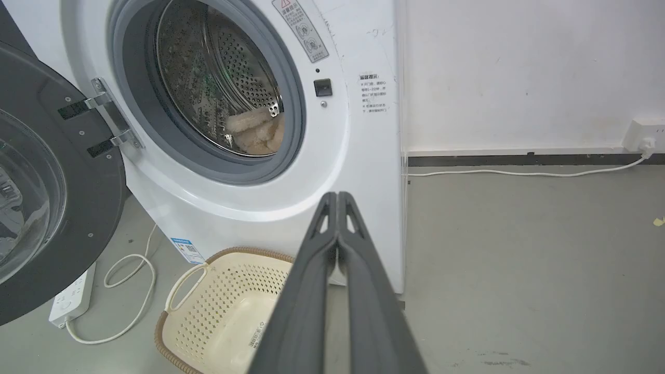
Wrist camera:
The image puts the white power strip near (72, 296) at a depth of 70.2 centimetres.
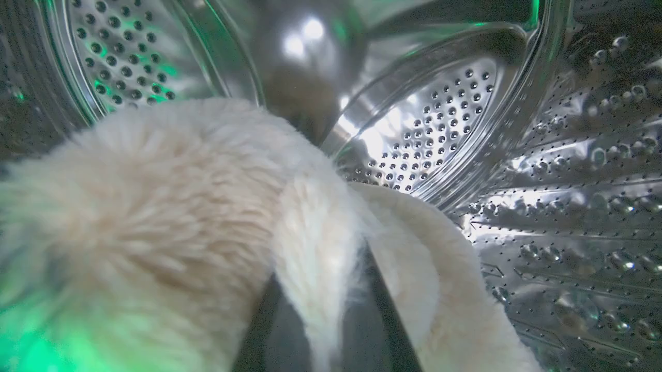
The image puts the surface at (529, 43) at a depth of 27.0 centimetres.
